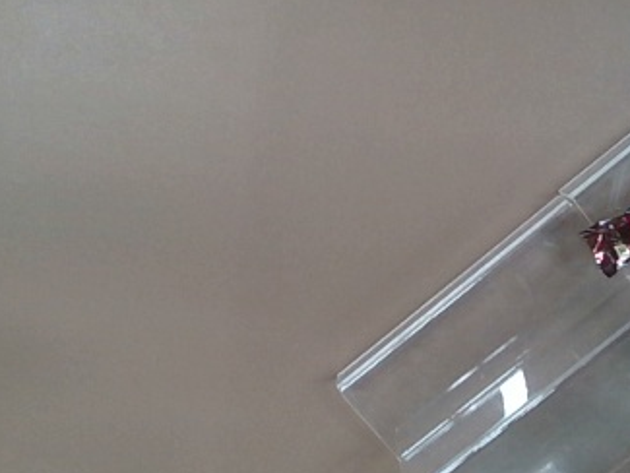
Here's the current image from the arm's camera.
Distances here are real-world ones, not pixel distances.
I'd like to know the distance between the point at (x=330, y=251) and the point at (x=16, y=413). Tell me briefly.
Roughly 11.3 inches in a straight line.

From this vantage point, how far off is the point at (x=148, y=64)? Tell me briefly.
It's 23.5 inches away.

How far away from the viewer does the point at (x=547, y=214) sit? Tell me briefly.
Around 22.8 inches.

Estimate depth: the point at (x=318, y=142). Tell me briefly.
Estimated at 23.4 inches.

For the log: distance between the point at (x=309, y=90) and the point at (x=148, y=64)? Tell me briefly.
Just about 4.9 inches.

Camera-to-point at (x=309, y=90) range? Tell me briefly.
The camera is 23.2 inches from the point at (x=309, y=90).

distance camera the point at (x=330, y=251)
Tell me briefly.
About 23.9 inches.

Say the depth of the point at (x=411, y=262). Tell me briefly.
Roughly 23.7 inches.

